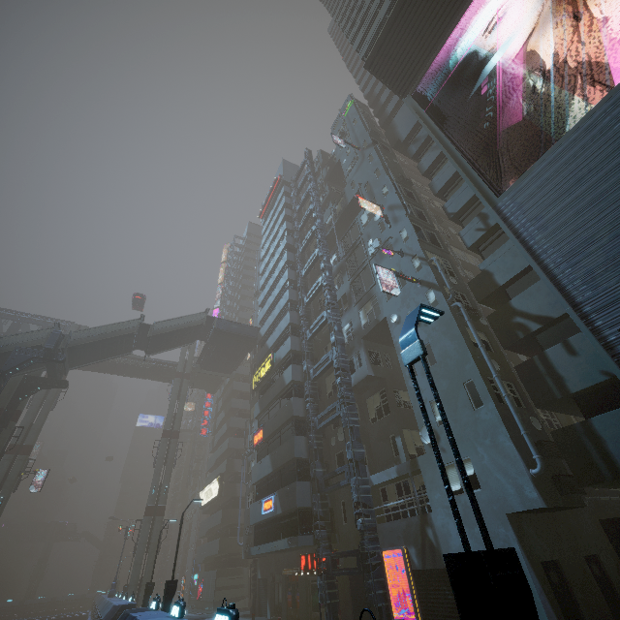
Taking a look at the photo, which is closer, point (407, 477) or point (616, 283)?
point (616, 283)

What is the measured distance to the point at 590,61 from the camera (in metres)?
26.2

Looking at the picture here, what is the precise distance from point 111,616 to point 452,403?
26251 millimetres

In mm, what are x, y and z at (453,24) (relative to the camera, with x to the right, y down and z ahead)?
(9521, -18881, 20516)

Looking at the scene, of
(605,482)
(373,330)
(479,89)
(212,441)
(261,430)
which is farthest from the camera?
(212,441)

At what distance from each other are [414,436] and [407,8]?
96.6 ft

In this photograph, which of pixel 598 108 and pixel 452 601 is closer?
pixel 598 108

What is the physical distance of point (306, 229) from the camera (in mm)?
40969

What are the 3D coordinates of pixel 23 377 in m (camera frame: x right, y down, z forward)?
(-27.27, 6.41, 29.53)

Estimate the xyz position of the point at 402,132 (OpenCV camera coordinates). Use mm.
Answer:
(8533, -16397, 28594)

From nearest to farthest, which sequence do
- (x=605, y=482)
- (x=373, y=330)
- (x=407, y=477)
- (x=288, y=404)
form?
(x=605, y=482) → (x=407, y=477) → (x=373, y=330) → (x=288, y=404)

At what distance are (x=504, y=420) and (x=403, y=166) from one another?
3319cm

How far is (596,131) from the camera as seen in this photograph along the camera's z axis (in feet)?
36.6

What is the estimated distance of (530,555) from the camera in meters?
11.4

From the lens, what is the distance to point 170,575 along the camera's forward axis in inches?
2589

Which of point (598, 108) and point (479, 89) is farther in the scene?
point (479, 89)

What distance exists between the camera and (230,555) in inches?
1486

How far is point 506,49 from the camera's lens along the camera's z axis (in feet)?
122

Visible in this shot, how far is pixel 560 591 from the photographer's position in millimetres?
11180

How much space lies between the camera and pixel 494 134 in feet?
117

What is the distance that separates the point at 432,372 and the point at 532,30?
42825 millimetres

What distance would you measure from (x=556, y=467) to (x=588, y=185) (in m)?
11.1

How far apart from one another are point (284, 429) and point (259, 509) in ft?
21.6
